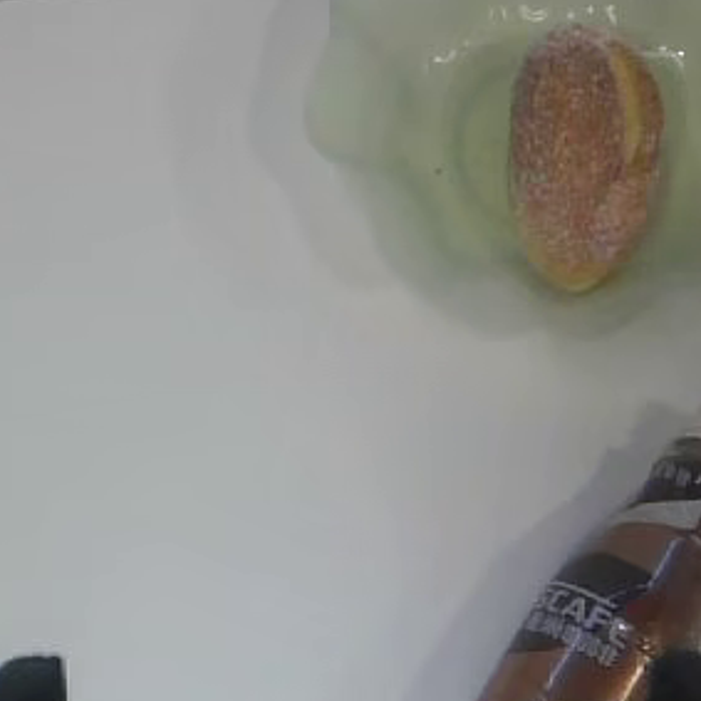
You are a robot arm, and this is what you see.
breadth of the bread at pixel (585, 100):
5.7 centimetres.
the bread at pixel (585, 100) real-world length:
10.7 centimetres.
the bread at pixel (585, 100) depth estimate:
48.0 centimetres.
